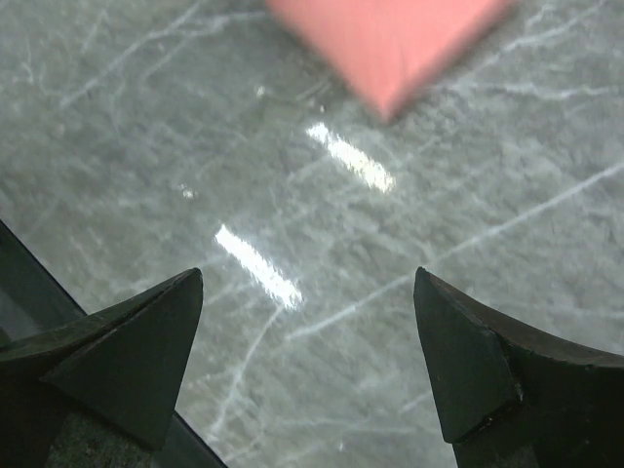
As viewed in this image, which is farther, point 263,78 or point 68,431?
point 263,78

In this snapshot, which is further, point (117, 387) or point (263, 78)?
point (263, 78)

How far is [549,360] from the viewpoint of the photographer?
0.064 meters

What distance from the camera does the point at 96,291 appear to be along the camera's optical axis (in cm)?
32.4

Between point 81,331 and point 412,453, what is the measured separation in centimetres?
24.4

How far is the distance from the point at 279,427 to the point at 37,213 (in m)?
0.285

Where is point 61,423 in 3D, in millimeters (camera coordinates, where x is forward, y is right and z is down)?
(70, -47, 35)

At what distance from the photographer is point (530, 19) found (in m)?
0.263

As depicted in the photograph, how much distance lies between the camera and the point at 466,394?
0.094m

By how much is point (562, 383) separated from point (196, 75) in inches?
13.12

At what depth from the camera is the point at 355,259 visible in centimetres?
27.7

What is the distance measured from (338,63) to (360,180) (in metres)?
0.088

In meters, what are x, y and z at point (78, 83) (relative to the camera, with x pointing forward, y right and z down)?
(0.345, -0.219, -0.135)

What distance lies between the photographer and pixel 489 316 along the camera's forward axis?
0.315 ft

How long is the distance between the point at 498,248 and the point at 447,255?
0.034 m

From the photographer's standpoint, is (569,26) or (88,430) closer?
(88,430)

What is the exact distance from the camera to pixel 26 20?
36.4 cm

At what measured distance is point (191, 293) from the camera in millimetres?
136

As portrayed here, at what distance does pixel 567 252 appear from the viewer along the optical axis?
0.809 feet

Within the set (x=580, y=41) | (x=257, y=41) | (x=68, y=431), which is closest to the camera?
(x=68, y=431)

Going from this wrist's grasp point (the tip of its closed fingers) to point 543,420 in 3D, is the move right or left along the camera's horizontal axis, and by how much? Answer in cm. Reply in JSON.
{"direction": "right", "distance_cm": 4.2}

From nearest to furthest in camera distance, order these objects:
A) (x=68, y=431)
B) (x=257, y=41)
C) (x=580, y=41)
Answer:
(x=68, y=431), (x=580, y=41), (x=257, y=41)

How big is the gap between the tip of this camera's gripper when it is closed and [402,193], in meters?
0.147

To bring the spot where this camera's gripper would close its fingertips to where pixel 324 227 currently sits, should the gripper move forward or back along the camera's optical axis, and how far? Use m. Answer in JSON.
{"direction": "forward", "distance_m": 0.134}

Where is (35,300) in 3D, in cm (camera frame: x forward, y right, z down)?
(33.4, -25.0, 6.0)

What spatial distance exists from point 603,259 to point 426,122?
5.72 inches

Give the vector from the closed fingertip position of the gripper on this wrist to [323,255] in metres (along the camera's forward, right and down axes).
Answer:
(0.133, 0.008, -0.001)
